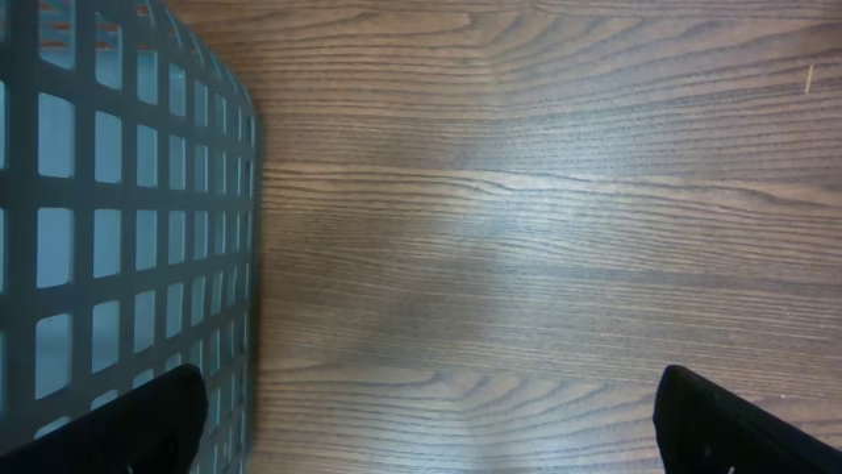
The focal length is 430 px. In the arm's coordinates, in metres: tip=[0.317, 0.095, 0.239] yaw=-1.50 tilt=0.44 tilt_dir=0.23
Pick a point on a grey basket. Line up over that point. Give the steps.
Grey basket: at (133, 136)
Spot straight below the gripper: (445, 274)
Gap right in the image ≈ -0.139 m
Gap up in the image ≈ 0.077 m
Image right, in the arm's axes = (cos(yaw), sin(yaw)) = (cos(-1.50), sin(-1.50)) = (0.071, -0.997)
Image up, in the arm's axes = (-sin(yaw), cos(yaw)) = (0.997, 0.071)
Move = gap right * image right + gap up * image up = -0.139 * (0.071, -0.997) + 0.077 * (0.997, 0.071) = (0.067, 0.144) m
New position = tip + move = (0.317, 0.095) + (0.067, 0.144) = (0.384, 0.239) m
Distance to move = sqrt(0.067^2 + 0.144^2) = 0.159 m
Lined up already (within 0.02 m)? 0.159 >= 0.02, so no
